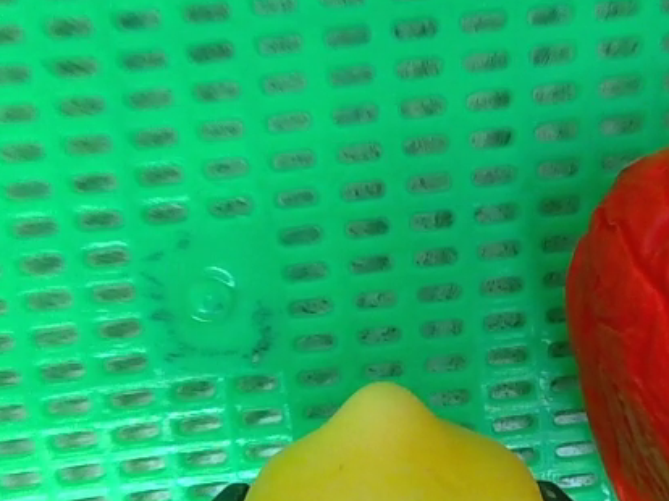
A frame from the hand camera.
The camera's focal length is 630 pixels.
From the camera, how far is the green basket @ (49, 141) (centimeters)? approximately 11.4 centimeters
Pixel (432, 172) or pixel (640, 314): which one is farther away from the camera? pixel (432, 172)
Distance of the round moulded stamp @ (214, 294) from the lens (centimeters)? approximately 11.6 centimeters
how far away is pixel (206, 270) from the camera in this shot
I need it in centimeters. approximately 11.5 centimeters
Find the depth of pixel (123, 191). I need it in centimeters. approximately 11.5 centimeters
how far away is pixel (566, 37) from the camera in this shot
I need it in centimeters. approximately 11.0 centimeters
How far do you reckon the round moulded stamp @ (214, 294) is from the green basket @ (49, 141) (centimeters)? approximately 3.9 centimeters
